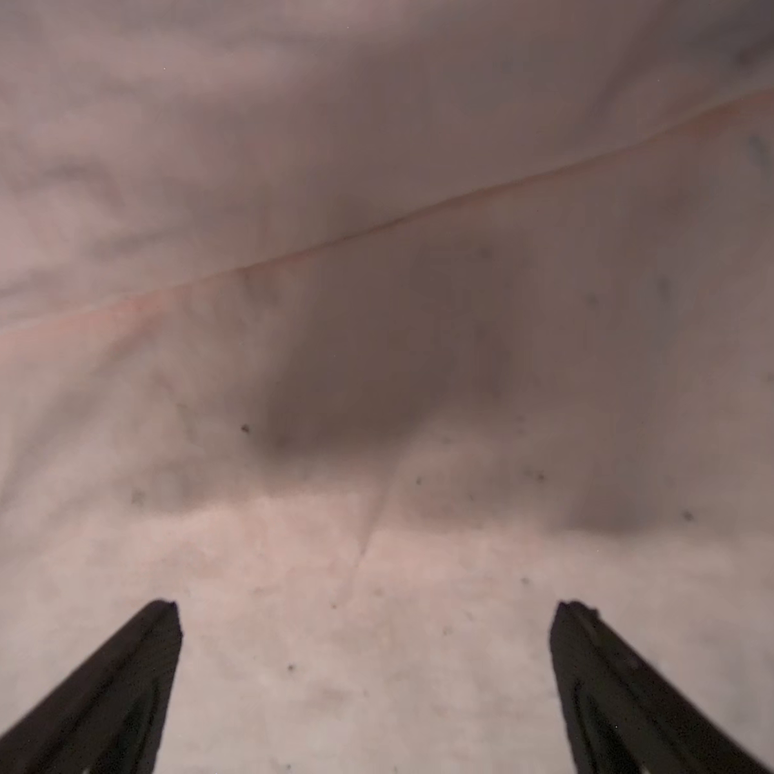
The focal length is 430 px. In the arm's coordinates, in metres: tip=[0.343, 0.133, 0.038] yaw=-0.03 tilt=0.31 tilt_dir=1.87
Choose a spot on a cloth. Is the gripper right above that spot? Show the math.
Cloth: pixel (365, 326)
Spot straight below the gripper: (373, 553)
Gap right in the picture ≈ -0.002 m
Gap up in the picture ≈ 0.059 m
Picture right, in the arm's axes = (cos(yaw), sin(yaw)) = (cos(-0.03), sin(-0.03)) = (1.000, -0.030)
Picture up, in the arm's axes = (-sin(yaw), cos(yaw)) = (0.030, 1.000)
Move = gap right * picture right + gap up * picture up = -0.002 * (1.000, -0.030) + 0.059 * (0.030, 1.000) = (0.000, 0.059) m
New position = tip + move = (0.343, 0.133) + (0.000, 0.059) = (0.343, 0.192) m
Length of the move = sqrt(0.000^2 + 0.059^2) = 0.059 m
Lined up (within 0.02 m)? 0.059 >= 0.02, so no
